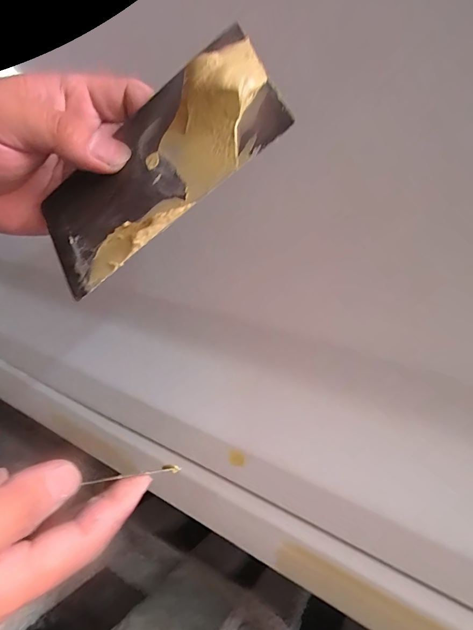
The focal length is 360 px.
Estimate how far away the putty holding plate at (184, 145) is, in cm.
16.7
